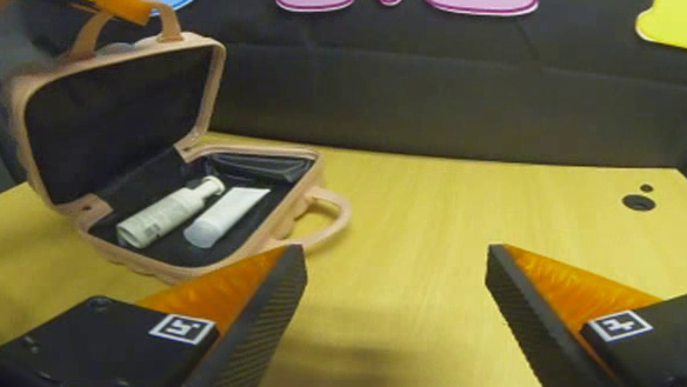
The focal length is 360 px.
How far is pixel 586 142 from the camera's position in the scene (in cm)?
49.9

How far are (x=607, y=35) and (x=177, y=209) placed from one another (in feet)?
2.199

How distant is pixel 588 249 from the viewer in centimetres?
37.2

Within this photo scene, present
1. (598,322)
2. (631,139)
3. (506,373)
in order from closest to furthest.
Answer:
(598,322) < (506,373) < (631,139)

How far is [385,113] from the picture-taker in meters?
0.551

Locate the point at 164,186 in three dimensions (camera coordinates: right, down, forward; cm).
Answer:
(-26.4, 0.0, 47.0)

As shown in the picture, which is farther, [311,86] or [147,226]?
[311,86]

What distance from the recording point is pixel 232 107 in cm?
61.3

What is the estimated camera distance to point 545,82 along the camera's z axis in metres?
0.444

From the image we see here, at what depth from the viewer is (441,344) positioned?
0.288 m

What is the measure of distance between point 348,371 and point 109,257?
31.7cm

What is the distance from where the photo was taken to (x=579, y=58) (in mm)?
399

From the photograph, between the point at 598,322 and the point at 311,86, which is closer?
the point at 598,322

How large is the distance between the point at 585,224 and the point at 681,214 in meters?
0.228

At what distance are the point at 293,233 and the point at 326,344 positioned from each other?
0.586 feet

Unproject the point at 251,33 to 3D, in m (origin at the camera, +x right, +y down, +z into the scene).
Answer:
(-0.154, -0.274, 0.492)

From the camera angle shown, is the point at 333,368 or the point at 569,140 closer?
the point at 333,368

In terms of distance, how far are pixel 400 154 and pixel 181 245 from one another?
39.4 cm

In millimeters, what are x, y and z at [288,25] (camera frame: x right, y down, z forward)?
(-89, -276, 470)

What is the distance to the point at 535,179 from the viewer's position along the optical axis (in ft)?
1.692

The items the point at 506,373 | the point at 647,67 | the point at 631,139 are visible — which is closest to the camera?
the point at 506,373

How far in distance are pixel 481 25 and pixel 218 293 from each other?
476 millimetres

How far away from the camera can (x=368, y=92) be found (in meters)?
0.529
